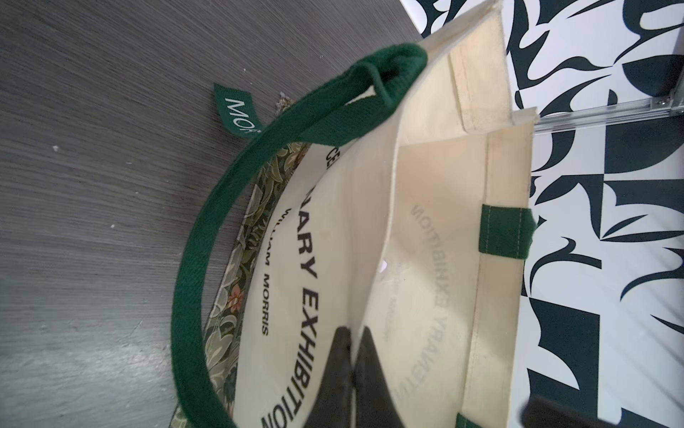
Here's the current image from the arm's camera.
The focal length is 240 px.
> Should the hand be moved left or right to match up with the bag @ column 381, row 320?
right
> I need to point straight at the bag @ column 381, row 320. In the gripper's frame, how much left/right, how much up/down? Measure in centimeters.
3.7 right; 10.9 down
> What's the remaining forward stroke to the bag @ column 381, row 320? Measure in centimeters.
10.1
